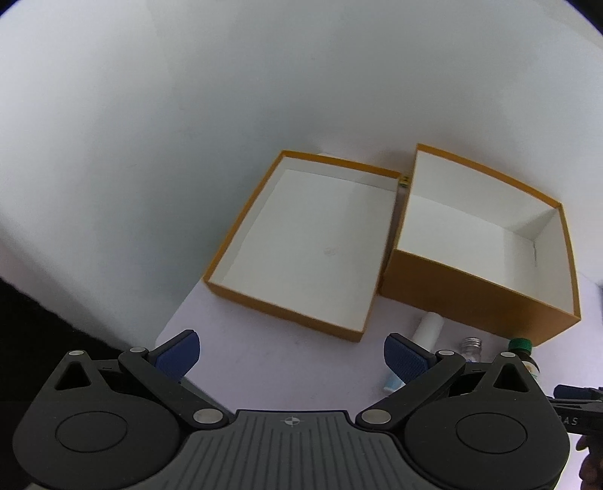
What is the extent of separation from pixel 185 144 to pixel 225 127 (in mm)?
163

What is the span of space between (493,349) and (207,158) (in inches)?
34.51

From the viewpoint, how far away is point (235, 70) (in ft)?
1.66

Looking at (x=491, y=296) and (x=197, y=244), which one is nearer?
(x=491, y=296)

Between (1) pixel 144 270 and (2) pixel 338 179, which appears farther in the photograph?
(1) pixel 144 270

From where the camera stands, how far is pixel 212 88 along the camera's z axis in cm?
57.1

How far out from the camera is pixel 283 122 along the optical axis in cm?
57.7

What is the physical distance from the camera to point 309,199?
0.50m

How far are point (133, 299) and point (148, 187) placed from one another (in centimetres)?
37.5

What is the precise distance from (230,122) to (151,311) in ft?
2.31

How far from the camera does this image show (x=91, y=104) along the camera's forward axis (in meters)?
0.43

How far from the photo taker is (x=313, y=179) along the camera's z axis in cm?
53.1

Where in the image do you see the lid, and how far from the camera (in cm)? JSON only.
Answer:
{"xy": [313, 241], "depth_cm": 45.6}

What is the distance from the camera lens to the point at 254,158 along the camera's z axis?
2.357 ft

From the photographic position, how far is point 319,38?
1.223 ft

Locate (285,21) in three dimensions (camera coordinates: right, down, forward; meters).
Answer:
(-0.016, -0.432, 0.364)

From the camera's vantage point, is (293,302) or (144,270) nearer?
(293,302)

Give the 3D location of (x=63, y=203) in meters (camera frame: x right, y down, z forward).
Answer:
(-0.543, -0.142, 0.485)
